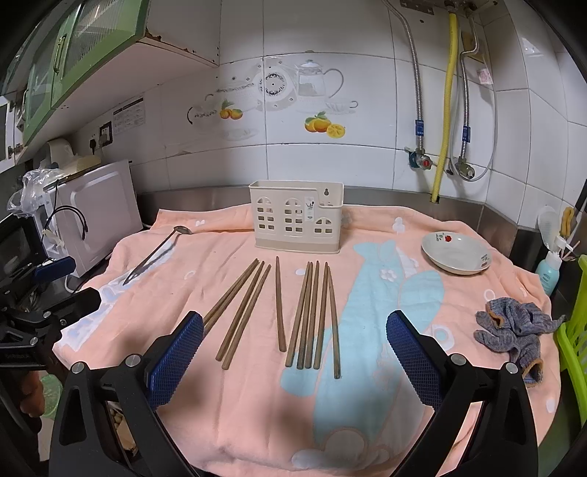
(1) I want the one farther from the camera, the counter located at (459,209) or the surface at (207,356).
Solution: The counter located at (459,209).
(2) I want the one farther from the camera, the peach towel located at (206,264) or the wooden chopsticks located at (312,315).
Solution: The peach towel.
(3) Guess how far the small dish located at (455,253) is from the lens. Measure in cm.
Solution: 44.3 cm.
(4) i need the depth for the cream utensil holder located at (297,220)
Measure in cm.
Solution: 45.7 cm.
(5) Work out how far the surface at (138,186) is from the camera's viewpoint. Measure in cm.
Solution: 63.7 cm.
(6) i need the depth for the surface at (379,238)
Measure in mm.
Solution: 539 mm.
